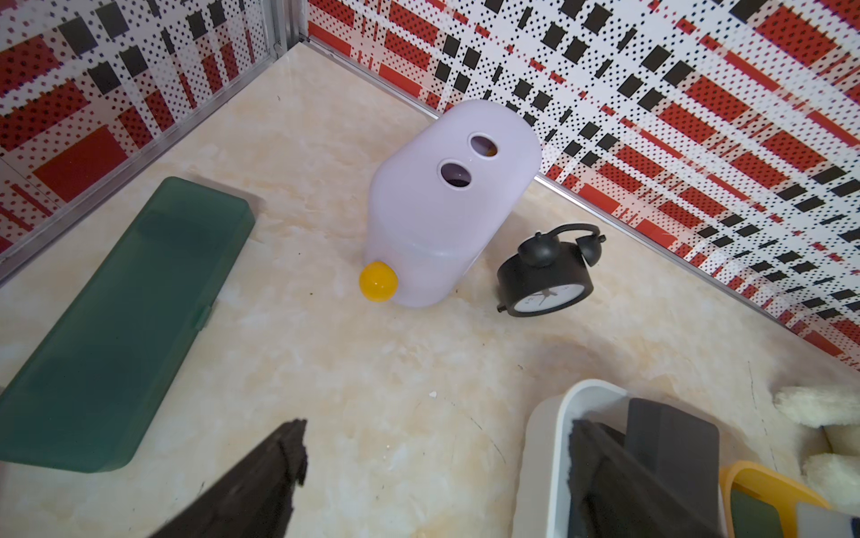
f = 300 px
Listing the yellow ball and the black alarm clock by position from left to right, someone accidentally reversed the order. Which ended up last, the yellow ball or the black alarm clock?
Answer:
the yellow ball
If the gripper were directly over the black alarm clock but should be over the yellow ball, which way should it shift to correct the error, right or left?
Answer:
left
